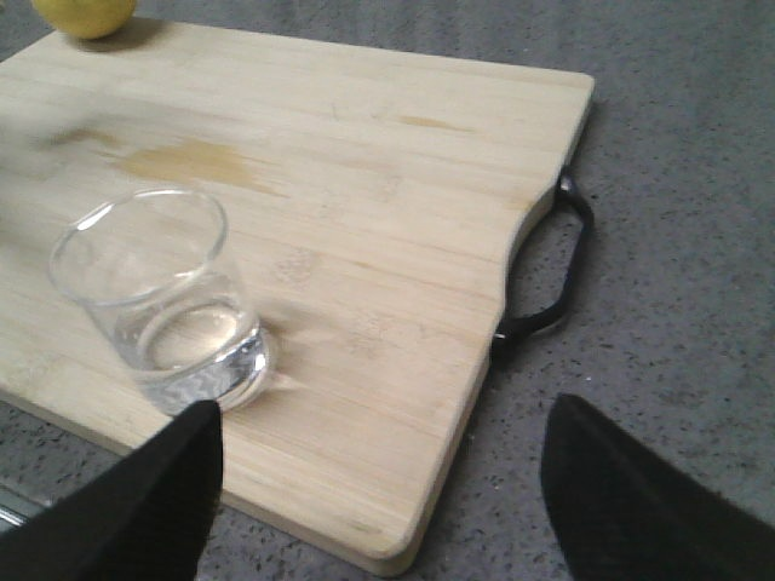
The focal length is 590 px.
Q: How far should you strafe to line up with the lemon at (x=85, y=18)?
A: Left: 18.9 cm.
Q: Please say whether the black handle at (x=512, y=329) lies to the right of the robot's hand.
A: Yep.
Q: How far is the black handle at (x=512, y=329) beyond where the jaws currently end, along the gripper axis?
A: 9.6 cm.
Q: Report the depth value at the lemon at (x=85, y=18).
A: 37.6 cm.
